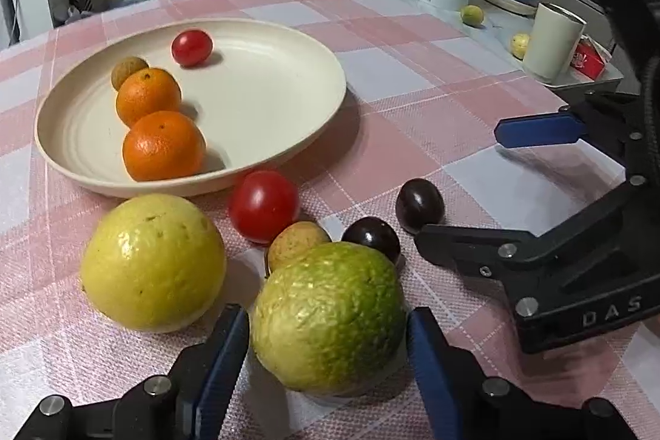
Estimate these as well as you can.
Starting your eye at the red tomato at (264, 204) in the image and moving it to the small tan fruit at (125, 67), does your gaze move left or right?
a: left
b: right
Answer: a
Taking x as the pixel column, increasing rightward, which object would argmin over x return: the yellow fruit at (153, 264) or the red tomato at (264, 204)?
a: the yellow fruit
b: the red tomato
Answer: a
Is the claim 'the yellow fruit at (153, 264) is nearer the camera than the small tan fruit at (125, 67)' true?
a: no
b: yes
Answer: b
Would turning the camera to the left make the yellow fruit at (153, 264) drift toward the edge of the frame?
a: yes
b: no
Answer: b
